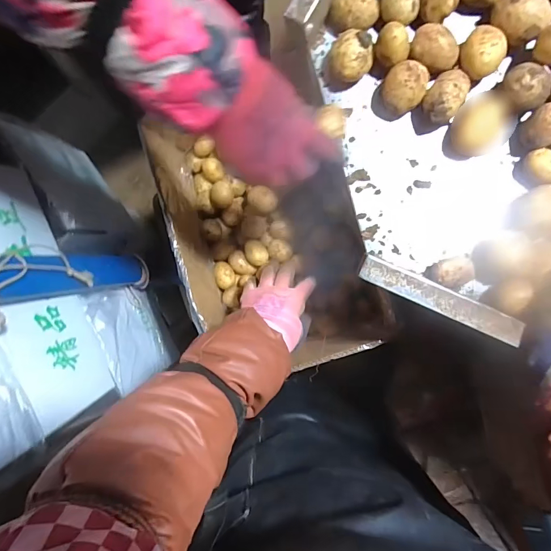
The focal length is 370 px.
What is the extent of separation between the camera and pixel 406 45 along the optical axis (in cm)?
38.8

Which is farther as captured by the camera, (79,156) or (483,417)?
(483,417)

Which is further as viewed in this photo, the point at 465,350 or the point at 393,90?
the point at 465,350

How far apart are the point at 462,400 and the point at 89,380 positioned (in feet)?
3.52

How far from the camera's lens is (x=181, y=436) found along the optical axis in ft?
1.01

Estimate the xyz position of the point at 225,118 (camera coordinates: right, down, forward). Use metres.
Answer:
(-0.040, -0.127, 0.304)

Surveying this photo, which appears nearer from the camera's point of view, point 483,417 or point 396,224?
point 396,224

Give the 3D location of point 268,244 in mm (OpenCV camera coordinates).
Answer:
(-12, -54, 651)

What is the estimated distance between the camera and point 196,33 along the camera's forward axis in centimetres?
26.1

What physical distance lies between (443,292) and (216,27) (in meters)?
0.31

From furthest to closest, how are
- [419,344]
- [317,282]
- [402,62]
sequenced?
[419,344] > [317,282] > [402,62]

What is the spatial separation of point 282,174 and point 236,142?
52 mm

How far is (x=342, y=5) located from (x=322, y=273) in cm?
37.5

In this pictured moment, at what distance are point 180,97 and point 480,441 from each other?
124.7cm

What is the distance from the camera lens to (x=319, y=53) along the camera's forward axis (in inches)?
16.98

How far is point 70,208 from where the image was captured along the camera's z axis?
0.67m

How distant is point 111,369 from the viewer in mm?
637

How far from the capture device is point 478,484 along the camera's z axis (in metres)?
1.10

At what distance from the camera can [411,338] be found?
4.143ft

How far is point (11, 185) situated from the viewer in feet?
1.97

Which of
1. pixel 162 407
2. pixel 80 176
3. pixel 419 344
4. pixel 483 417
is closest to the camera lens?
pixel 162 407

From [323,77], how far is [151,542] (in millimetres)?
463

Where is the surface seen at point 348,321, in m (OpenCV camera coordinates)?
(0.127, 0.079, 0.651)
